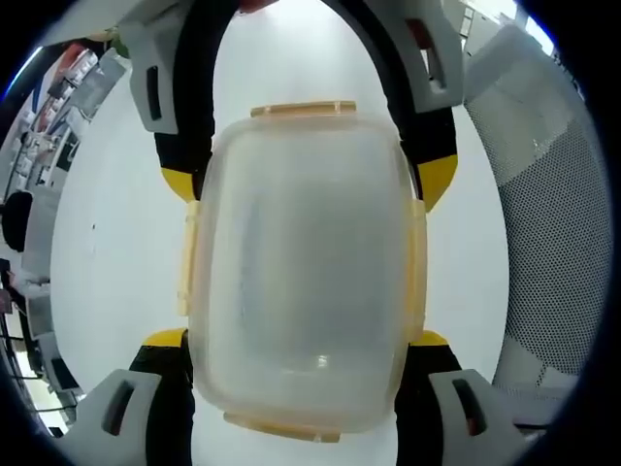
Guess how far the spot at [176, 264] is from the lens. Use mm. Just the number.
176
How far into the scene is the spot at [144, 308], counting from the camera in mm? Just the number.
175
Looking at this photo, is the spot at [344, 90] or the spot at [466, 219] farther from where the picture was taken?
spot at [344, 90]
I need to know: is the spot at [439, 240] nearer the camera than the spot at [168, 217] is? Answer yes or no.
Yes.
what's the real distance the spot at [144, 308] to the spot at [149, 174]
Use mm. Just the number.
174
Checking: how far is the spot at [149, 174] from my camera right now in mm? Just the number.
214
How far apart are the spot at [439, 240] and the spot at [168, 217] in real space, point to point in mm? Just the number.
264
